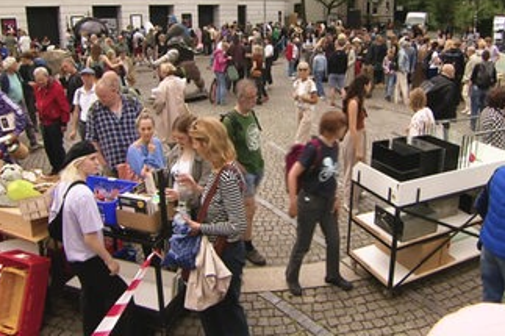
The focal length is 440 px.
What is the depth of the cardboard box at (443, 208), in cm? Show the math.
Endpoints: (428, 206), (459, 197)
Actual size ≈ 34.8 cm
Apparent size = √((459 - 428)² + (206 - 197)²) = 32 px
Distance = focal length × actual size / apparent size = 440 × 34.8 / 32 = 478.5 cm
